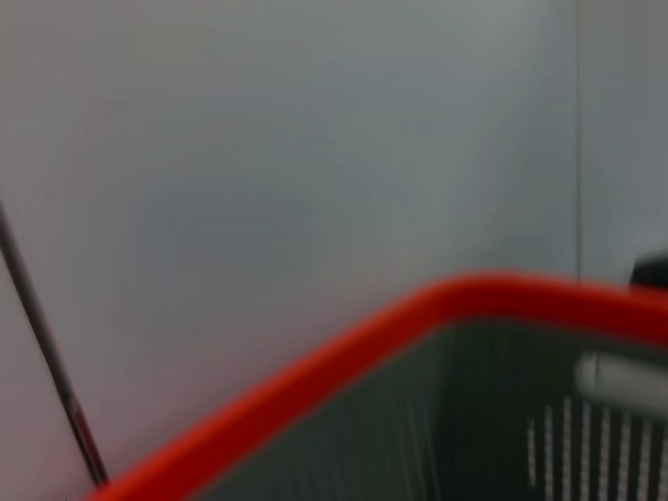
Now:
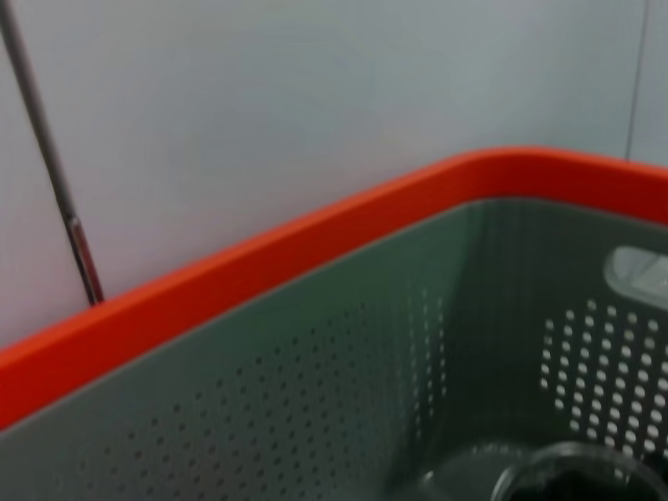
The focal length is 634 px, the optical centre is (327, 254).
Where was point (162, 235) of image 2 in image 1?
[157, 400]
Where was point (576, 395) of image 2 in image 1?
[564, 480]
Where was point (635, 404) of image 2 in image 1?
[620, 485]
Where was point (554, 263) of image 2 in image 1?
[526, 364]
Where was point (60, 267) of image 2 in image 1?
[62, 452]
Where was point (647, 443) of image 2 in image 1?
out of view
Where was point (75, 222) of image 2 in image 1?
[74, 406]
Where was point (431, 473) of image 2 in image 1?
out of view
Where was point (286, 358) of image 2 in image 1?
out of view
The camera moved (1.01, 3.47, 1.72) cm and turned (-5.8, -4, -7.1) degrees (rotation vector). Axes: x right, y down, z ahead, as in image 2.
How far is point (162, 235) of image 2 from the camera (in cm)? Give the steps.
Match in image 1: (157, 400)
Lens distortion: small
With the camera's turn undone = (157, 400) rotated by (5.8, 4, 7.1) degrees = (194, 313)
Disparity in y = 313 - 235 = 78 px
Pixels from centre = 313 - 254 = 59 px
Depth = (focal length · move down - pixels from centre · move ahead) / disparity = (634 · 3.47 - 59 · 1.72) / 78 = (2199.98 - 101.48) / 78 = 2098.5 / 78 = 26.9 cm
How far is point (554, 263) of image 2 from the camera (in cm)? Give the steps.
Match in image 1: (526, 364)
Lens distortion: small
With the camera's turn undone = (526, 364) rotated by (5.8, 4, 7.1) degrees = (561, 327)
Disparity in y = 327 - 263 = 64 px
Pixels from centre = 327 - 254 = 73 px
Depth = (focal length · move down - pixels from centre · move ahead) / disparity = (634 · 3.47 - 73 · 1.72) / 64 = (2199.98 - 125.56) / 64 = 2074.42 / 64 = 32.4 cm
